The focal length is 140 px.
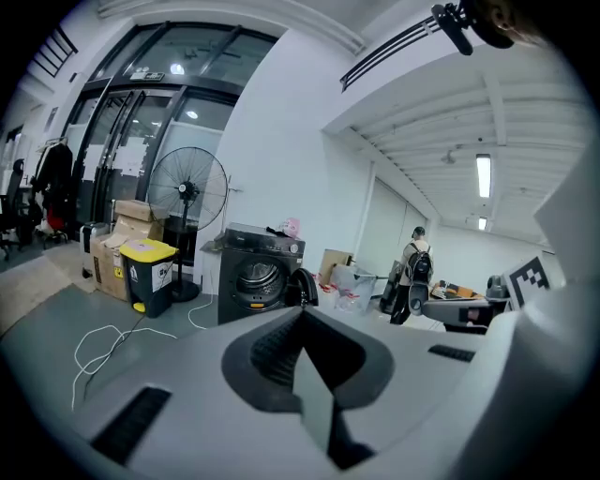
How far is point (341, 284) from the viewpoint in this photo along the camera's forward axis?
1.894 meters

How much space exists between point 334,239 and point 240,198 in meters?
1.443

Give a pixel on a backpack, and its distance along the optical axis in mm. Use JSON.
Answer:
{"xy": [412, 273], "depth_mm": 1530}

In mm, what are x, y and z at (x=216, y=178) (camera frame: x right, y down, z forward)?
(-905, -649, 1305)

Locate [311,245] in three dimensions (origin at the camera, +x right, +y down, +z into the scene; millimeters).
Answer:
(146, 79, 2002)

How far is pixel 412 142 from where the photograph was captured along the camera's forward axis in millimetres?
1588

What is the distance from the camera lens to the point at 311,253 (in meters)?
2.029

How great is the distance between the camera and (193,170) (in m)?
1.041

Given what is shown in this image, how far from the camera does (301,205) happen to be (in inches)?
71.75

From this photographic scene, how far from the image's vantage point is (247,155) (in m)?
1.416

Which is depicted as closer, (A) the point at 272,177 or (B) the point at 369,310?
(A) the point at 272,177

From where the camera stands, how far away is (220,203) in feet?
4.588

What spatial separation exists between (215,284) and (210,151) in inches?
65.41

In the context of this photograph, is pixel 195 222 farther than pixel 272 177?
No

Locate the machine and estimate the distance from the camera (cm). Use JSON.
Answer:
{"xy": [259, 277], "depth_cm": 126.3}

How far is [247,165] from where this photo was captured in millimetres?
1447

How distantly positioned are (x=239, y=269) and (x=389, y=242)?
3.255 meters

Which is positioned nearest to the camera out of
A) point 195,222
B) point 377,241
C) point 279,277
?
point 279,277

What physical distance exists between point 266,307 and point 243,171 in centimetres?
142.7
